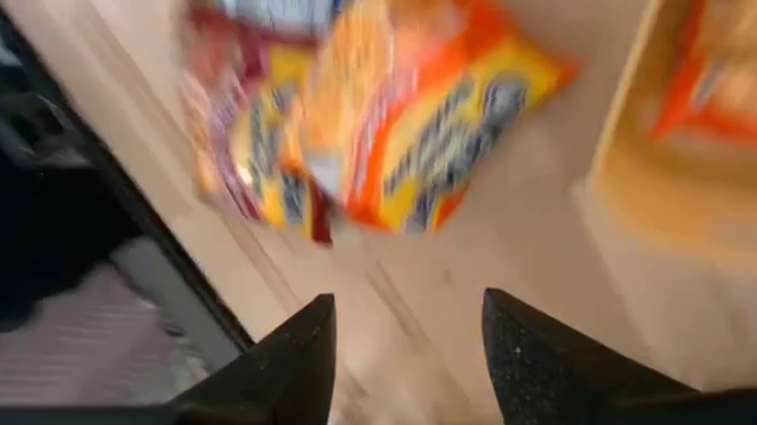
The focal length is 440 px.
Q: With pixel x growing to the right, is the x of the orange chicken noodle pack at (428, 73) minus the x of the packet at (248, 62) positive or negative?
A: positive
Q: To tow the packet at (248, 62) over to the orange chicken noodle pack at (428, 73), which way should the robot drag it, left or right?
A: right
